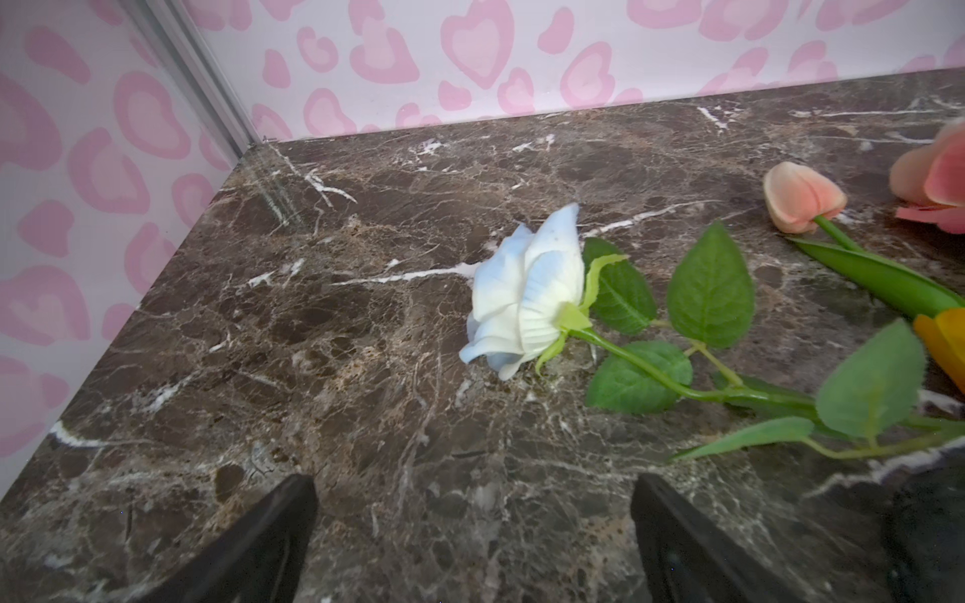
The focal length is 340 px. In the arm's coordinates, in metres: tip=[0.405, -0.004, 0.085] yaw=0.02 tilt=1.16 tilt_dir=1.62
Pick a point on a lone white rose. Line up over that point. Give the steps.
Lone white rose: pixel (526, 292)
Spot straight below the gripper: (484, 530)
Offset right in the image ≈ 0.025 m
Offset up in the image ≈ 0.082 m
Image right, in the arm's axes = (cos(yaw), sin(yaw)) = (cos(0.02), sin(0.02)) = (1.000, 0.020)
Image up, in the arm's axes = (-sin(yaw), cos(yaw)) = (-0.020, 1.000)
Move = offset right * image right + offset up * image up = 0.025 * (1.000, 0.020) + 0.082 * (-0.020, 1.000) = (0.023, 0.083) m
Goal = tip + move = (0.405, -0.004) + (0.023, 0.083) = (0.428, 0.079) m
Length of the move = sqrt(0.023^2 + 0.083^2) = 0.086 m
Lined up before the move (within 0.02 m)? 0.086 >= 0.02, so no
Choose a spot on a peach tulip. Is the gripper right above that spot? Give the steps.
Peach tulip: pixel (801, 195)
Spot straight below the gripper: (484, 530)
Offset right in the image ≈ 0.201 m
Offset up in the image ≈ 0.155 m
Image right, in the arm's axes = (cos(yaw), sin(yaw)) = (cos(0.02), sin(0.02)) = (1.000, 0.020)
Image up, in the arm's axes = (-sin(yaw), cos(yaw)) = (-0.020, 1.000)
Move = offset right * image right + offset up * image up = 0.201 * (1.000, 0.020) + 0.155 * (-0.020, 1.000) = (0.198, 0.159) m
Goal = tip + move = (0.405, -0.004) + (0.198, 0.159) = (0.603, 0.155) m
Length of the move = sqrt(0.198^2 + 0.159^2) = 0.254 m
Lined up (within 0.02 m)? 0.254 >= 0.02, so no
